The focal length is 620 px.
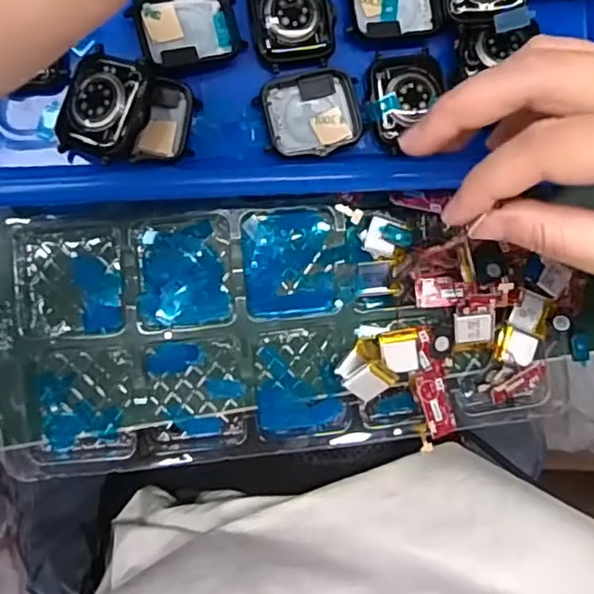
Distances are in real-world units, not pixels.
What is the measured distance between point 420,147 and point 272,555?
8.40 inches

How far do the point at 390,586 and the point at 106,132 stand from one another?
0.768ft

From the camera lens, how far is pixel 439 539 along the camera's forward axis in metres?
0.305

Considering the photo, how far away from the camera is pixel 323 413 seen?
0.300 metres

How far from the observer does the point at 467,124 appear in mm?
200

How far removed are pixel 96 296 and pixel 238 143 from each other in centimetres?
9.6

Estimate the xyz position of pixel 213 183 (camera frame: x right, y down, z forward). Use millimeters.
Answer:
(-37, -52, 280)

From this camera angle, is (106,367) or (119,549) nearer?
(106,367)

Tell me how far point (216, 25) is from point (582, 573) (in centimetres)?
28.3

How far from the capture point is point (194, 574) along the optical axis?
12.03 inches

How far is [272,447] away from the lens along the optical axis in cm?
28.3

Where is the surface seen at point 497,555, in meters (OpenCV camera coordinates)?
(0.092, 0.117, 0.284)

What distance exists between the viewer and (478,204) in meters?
0.202

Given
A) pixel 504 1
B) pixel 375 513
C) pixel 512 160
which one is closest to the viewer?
pixel 512 160

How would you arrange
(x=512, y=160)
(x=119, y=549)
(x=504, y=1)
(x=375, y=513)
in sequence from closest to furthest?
(x=512, y=160), (x=504, y=1), (x=375, y=513), (x=119, y=549)

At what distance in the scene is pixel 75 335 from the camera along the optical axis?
28.8 centimetres

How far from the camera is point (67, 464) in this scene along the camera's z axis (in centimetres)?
28.5

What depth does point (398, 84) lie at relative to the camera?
0.902 ft

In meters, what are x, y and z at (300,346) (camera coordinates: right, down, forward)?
(0.002, 0.023, 0.296)

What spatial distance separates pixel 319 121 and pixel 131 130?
83 mm

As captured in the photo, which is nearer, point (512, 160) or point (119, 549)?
point (512, 160)

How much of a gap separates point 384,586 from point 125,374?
0.500 feet

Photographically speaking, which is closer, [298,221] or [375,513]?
[298,221]
